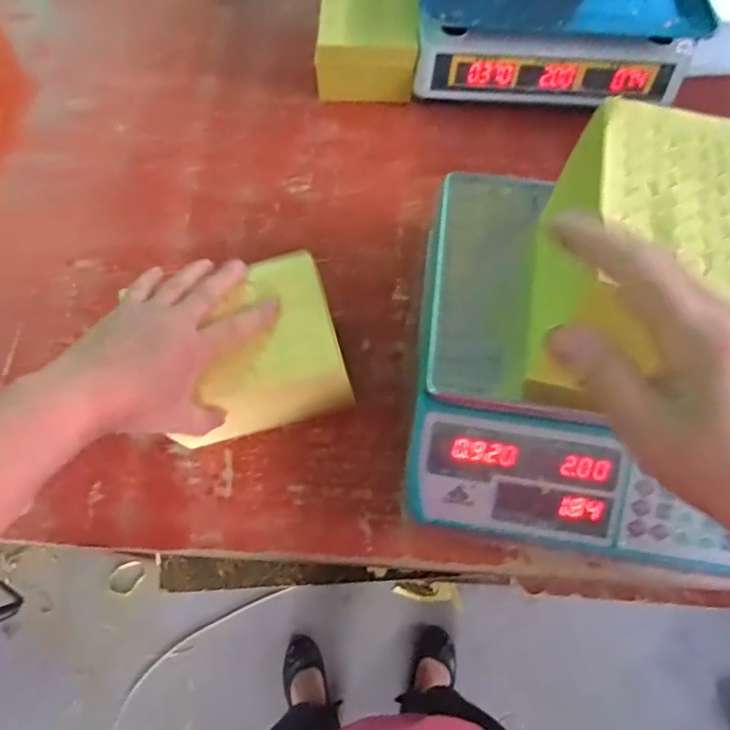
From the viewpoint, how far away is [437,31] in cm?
59.1

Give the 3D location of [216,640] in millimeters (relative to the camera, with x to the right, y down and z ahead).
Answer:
(-345, 637, 1214)

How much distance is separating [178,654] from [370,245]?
3.515 feet

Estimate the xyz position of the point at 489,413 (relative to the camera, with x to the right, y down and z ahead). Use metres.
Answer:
(0.098, 0.038, 0.424)

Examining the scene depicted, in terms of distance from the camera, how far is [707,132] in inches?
14.69

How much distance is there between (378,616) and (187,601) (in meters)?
0.46

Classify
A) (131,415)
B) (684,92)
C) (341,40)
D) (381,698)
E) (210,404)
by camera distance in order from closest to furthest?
(131,415) → (210,404) → (341,40) → (684,92) → (381,698)

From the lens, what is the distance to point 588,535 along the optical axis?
436 millimetres

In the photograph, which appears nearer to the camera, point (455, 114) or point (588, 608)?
point (455, 114)

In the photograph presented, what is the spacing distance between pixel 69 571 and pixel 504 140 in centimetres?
120.6

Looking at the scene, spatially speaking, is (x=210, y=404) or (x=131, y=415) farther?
(x=210, y=404)

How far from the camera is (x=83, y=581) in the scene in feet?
3.79

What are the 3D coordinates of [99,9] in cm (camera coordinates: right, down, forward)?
(-38.5, -51.5, 74.4)

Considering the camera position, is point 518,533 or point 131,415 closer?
point 131,415

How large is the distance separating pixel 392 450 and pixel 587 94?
0.49m

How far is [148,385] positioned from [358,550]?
0.23 m

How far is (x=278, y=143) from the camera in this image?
62.8 centimetres

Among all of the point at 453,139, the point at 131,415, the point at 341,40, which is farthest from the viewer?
the point at 453,139

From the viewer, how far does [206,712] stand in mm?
1125

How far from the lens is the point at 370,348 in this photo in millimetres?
541

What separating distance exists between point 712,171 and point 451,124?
376 mm

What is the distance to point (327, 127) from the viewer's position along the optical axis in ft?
2.13

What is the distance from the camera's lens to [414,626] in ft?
4.00
